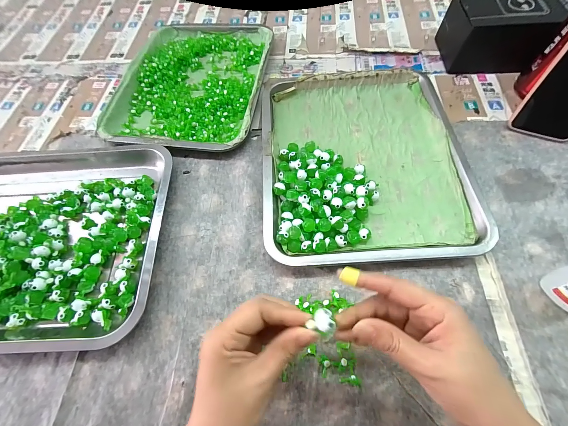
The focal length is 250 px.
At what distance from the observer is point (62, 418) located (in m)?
0.24

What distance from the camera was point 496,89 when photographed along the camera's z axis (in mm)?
403

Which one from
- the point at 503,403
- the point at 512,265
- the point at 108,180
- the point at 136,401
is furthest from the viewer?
the point at 108,180

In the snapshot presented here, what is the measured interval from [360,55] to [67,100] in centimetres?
53.4

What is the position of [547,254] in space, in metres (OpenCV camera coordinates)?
(0.298, 0.047, 0.287)

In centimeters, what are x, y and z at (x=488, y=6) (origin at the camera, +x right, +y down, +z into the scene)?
(30.5, -30.7, 37.8)

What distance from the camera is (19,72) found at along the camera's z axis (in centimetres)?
49.7

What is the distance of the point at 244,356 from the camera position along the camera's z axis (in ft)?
0.58

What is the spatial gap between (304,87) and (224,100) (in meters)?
0.13

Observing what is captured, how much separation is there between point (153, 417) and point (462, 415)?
0.26 m

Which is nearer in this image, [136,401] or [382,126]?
[136,401]

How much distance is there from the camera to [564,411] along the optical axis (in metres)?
0.22

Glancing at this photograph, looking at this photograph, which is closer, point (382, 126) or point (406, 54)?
point (382, 126)

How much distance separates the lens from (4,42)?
54.4 centimetres

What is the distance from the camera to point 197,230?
32.8 centimetres

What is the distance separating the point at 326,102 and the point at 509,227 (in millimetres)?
301

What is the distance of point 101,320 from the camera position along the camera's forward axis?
0.27 metres

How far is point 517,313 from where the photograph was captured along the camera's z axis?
0.26 metres

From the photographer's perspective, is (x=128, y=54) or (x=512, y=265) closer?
(x=512, y=265)

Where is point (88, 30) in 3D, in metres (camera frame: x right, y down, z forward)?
(-0.426, -0.396, 0.553)

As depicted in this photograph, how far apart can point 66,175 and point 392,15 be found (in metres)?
0.64

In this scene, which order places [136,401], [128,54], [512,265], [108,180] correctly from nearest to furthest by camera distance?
[136,401], [512,265], [108,180], [128,54]

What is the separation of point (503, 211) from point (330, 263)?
0.23 metres
